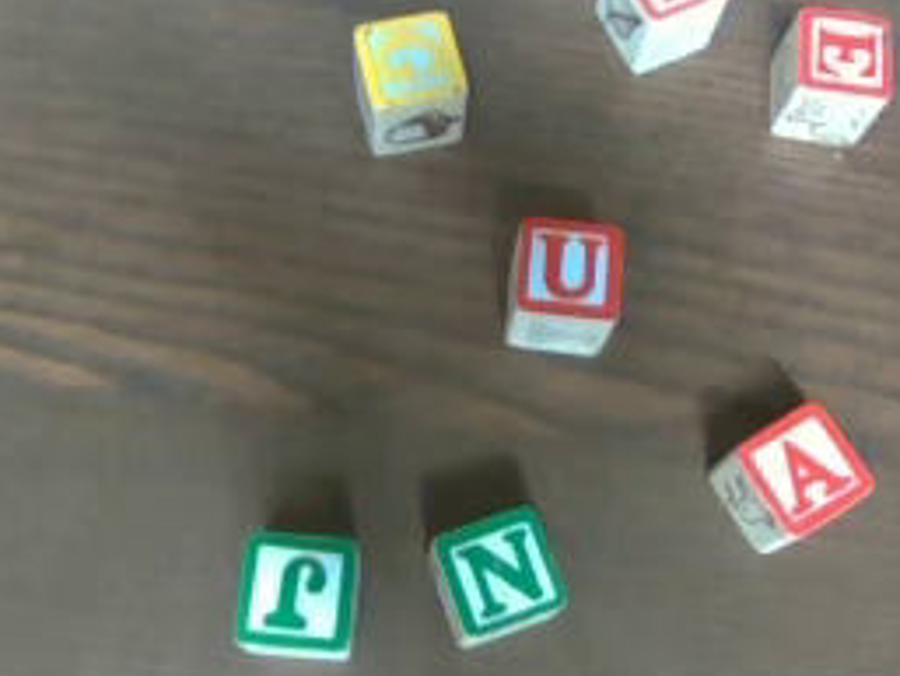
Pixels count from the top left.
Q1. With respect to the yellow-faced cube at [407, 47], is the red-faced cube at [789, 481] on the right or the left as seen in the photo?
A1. right

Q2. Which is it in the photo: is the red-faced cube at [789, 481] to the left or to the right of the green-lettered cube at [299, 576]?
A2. right

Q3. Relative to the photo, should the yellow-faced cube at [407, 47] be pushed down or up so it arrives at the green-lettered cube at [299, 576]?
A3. down

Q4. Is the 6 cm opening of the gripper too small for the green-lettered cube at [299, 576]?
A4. no

